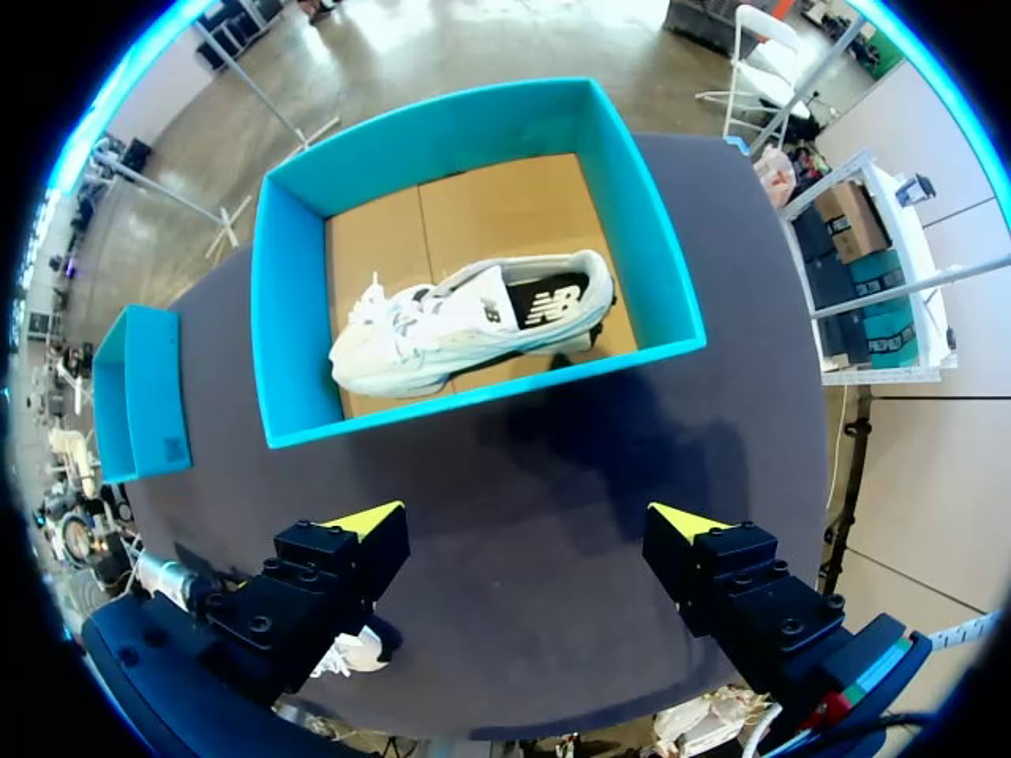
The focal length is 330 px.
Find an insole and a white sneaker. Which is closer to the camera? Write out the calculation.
Insole: at (542, 300), depth ≈ 31.7 cm
White sneaker: at (499, 308), depth ≈ 25.2 cm
Depths: 25.2 < 31.7
Closer to the camera: white sneaker
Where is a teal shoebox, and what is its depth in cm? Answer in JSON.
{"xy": [430, 141], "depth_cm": 28.4}
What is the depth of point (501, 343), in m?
0.260
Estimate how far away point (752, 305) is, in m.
0.364
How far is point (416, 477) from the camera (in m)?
0.362
